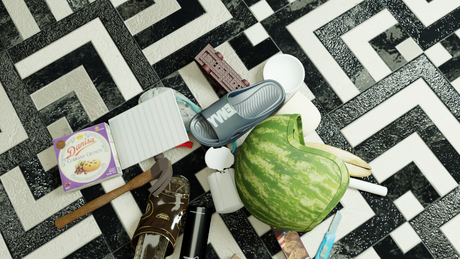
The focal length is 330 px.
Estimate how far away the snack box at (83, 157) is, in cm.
86.6
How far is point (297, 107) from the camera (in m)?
0.798
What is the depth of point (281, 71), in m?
0.881
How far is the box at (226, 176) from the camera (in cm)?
82.0
